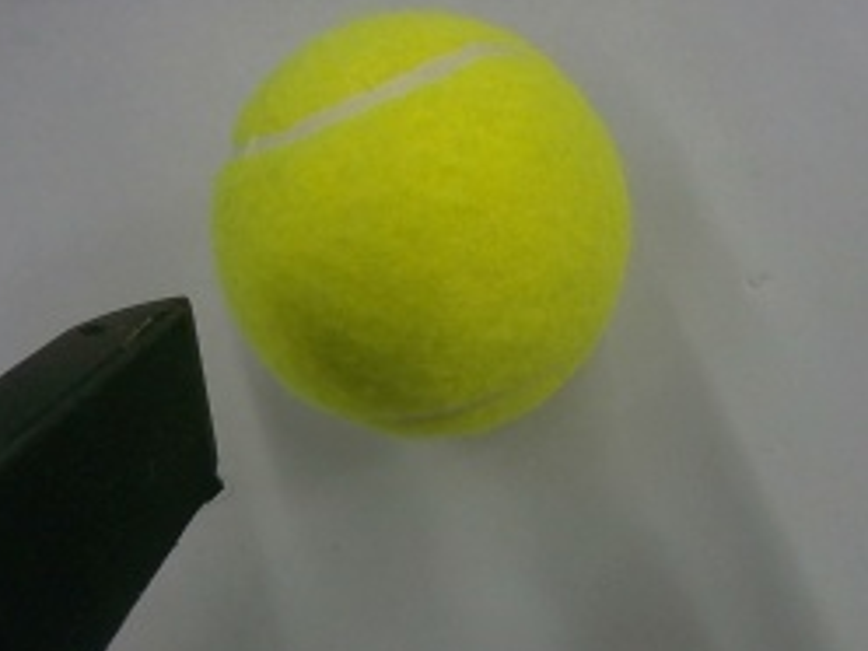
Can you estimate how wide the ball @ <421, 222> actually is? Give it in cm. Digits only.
5.8
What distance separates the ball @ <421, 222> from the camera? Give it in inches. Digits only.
3.7
